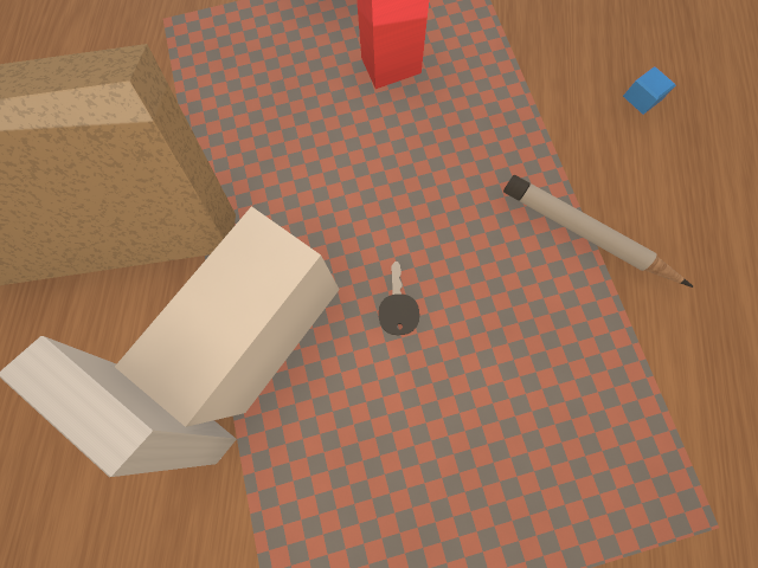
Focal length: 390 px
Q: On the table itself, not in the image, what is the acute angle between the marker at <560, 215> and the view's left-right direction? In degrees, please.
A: 34 deg
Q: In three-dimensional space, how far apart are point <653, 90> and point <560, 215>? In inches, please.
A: 4 in
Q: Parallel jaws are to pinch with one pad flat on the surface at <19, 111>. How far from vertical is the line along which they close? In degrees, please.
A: 68 deg
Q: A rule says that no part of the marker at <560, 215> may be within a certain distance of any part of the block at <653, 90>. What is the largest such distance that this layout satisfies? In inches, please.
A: 4 in
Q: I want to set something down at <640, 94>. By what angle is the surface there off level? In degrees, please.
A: 89 deg
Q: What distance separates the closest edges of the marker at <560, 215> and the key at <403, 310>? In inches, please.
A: 3 in
